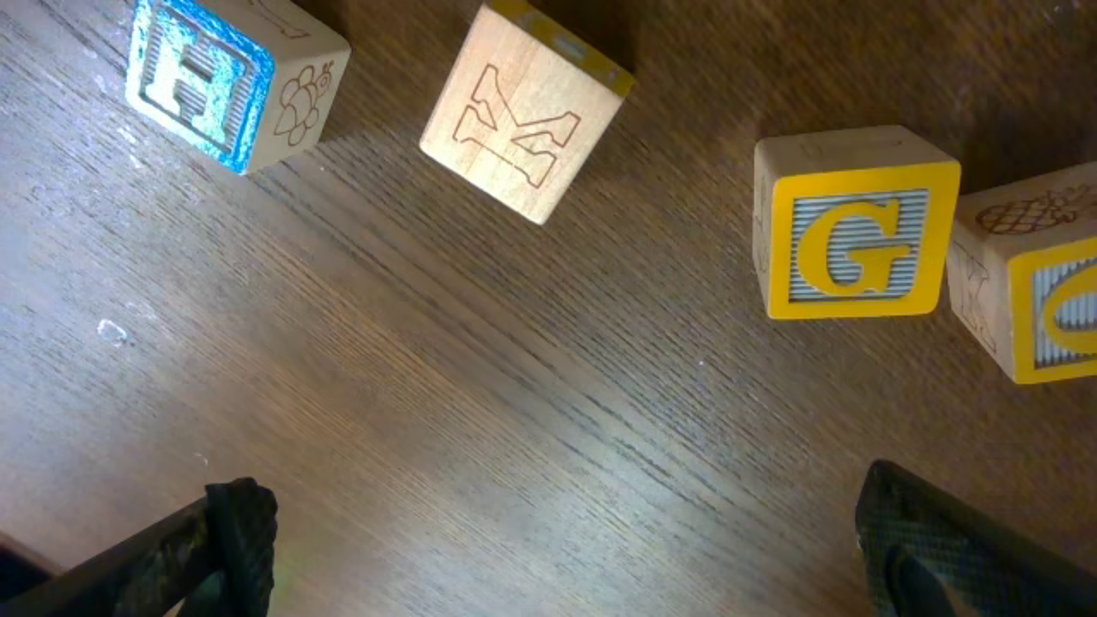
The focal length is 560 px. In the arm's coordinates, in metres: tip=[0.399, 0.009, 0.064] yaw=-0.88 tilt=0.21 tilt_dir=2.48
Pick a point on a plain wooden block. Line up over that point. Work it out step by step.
Plain wooden block: at (1022, 251)
Going straight down, the gripper lands at: (598, 311)
Offset right in the picture ≈ 0.079 m
Offset up in the picture ≈ 0.037 m
Picture right, in the arm's axes = (cos(yaw), sin(yaw)) = (cos(-0.88), sin(-0.88)) = (0.637, -0.771)
Picture up, in the arm's axes = (-sin(yaw), cos(yaw)) = (0.771, 0.637)
Move = offset right · picture right + offset up · picture up = 0.079 · (0.637, -0.771) + 0.037 · (0.771, 0.637) = (0.079, -0.037) m
Goal = tip + move = (0.399, 0.009) + (0.079, -0.037) = (0.478, -0.028) m
Length of the move = √(0.079² + (-0.037)²) = 0.087 m
Lined up before the move (within 0.02 m)? 0.087 ≥ 0.02, so no
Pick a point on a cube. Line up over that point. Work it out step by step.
Cube: at (854, 187)
Going straight down, the gripper lands at: (598, 311)
Offset right in the picture ≈ 0.048 m
Offset up in the picture ≈ 0.047 m
Picture right, in the arm's axes = (cos(yaw), sin(yaw)) = (cos(-0.88), sin(-0.88)) = (0.637, -0.771)
Picture up, in the arm's axes = (-sin(yaw), cos(yaw)) = (0.771, 0.637)
Move = offset right · picture right + offset up · picture up = 0.048 · (0.637, -0.771) + 0.047 · (0.771, 0.637) = (0.067, -0.007) m
Goal = tip + move = (0.399, 0.009) + (0.067, -0.007) = (0.466, 0.002) m
Length of the move = √(0.067² + (-0.007)²) = 0.067 m
Lined up before the move (within 0.02 m)? 0.067 ≥ 0.02, so no
